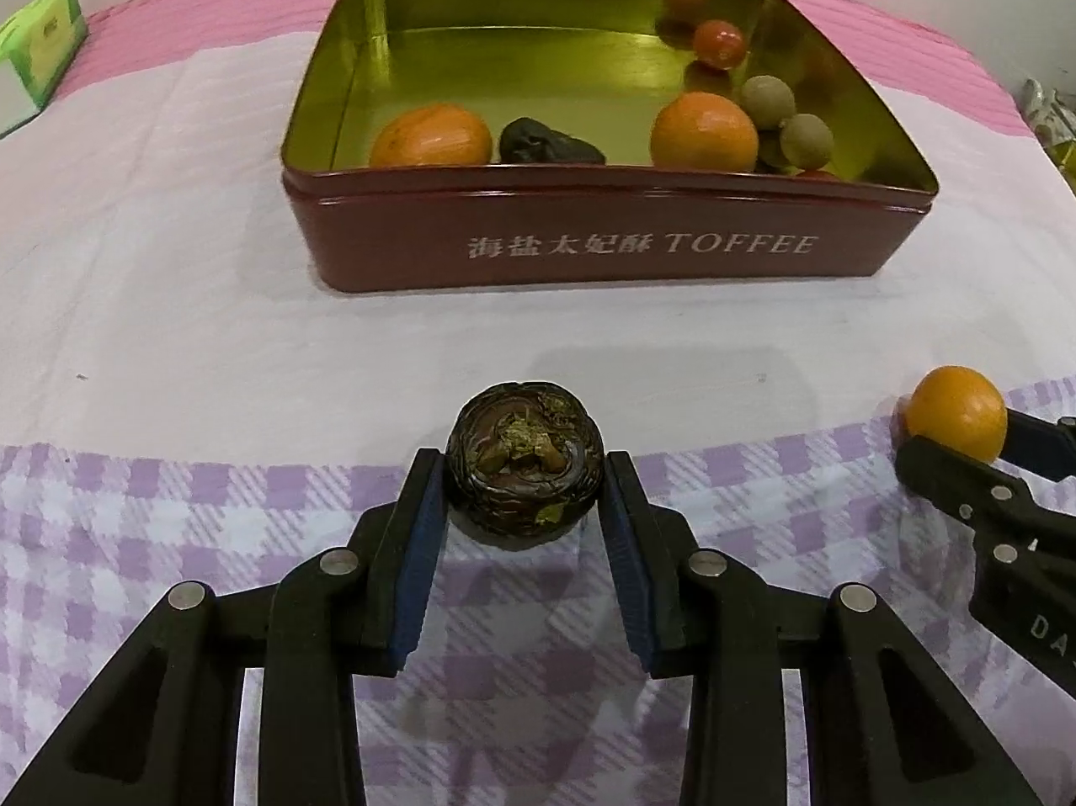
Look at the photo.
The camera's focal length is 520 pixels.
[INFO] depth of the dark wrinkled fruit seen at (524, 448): 0.107 metres
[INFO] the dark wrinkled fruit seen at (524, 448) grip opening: 0.034 metres
